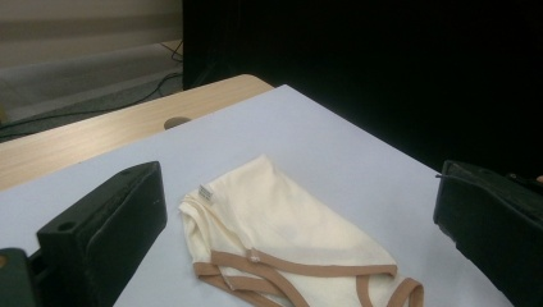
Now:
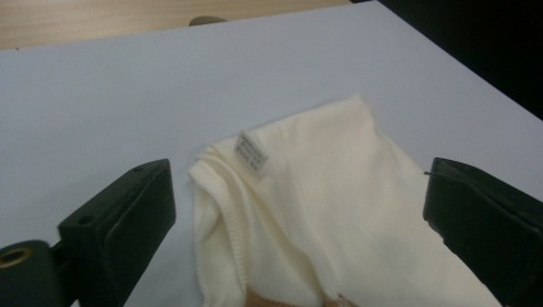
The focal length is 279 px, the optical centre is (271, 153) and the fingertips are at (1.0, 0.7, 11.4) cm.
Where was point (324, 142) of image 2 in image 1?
[245, 183]
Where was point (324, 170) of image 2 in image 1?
[246, 196]
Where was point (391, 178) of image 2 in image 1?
[283, 196]
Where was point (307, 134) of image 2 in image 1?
[236, 180]
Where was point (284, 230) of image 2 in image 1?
[225, 225]
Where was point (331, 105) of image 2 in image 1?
[248, 163]
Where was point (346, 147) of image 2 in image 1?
[257, 183]
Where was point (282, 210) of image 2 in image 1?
[224, 217]
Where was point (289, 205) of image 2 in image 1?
[228, 215]
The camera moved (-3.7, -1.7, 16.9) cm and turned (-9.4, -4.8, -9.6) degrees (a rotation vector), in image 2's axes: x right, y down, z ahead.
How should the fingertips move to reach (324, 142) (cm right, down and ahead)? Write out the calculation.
Same point in image 1: (245, 183)
Lens distortion: small
Without the rotation = (245, 183) rotated by (9.4, 4.8, 9.6) degrees = (268, 134)
Shift in x = 268 - 324 = -56 px
Pixels from centre = 268 - 271 = -3 px
Depth = (focal length * move right - pixels from centre * move ahead) / shift = (279 * (-3.7) - (-3) * 16.9) / (-56) = (-1032.3 - (-50.7)) / (-56) = -981.6 / (-56) = 17.5 cm
Right of the camera = (x - centre x) * depth / focal length = (324 - 271) * 17.5 / 279 = 3.3 cm
Down from the camera = (y - centre y) * depth / focal length = (142 - 153) * 17.5 / 279 = -0.7 cm
Offset = (right, down, depth) - fingertips = (3.3, -0.7, 17.5) - (1.0, 0.7, 11.4) = (2.3, -1.4, 6.1) cm
Between the fingers? no
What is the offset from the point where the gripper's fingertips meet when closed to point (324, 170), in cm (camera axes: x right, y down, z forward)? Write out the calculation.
Same point in image 1: (246, 196)
Lens distortion: small
Without the rotation = (246, 196) rotated by (9.4, 4.8, 9.6) degrees = (267, 147)
Shift in x = 267 - 324 = -57 px
Pixels from centre = 267 - 271 = -4 px
Depth = (focal length * move right - pixels from centre * move ahead) / shift = (279 * (-3.7) - (-4) * 16.9) / (-57) = (-1032.3 - (-67.6)) / (-57) = -964.7 / (-57) = 16.9 cm
Right of the camera = (x - centre x) * depth / focal length = (324 - 271) * 16.9 / 279 = 3.2 cm
Down from the camera = (y - centre y) * depth / focal length = (170 - 153) * 16.9 / 279 = 1.0 cm
Offset = (right, down, depth) - fingertips = (3.2, 1.0, 16.9) - (1.0, 0.7, 11.4) = (2.2, 0.3, 5.5) cm
Between the fingers? no
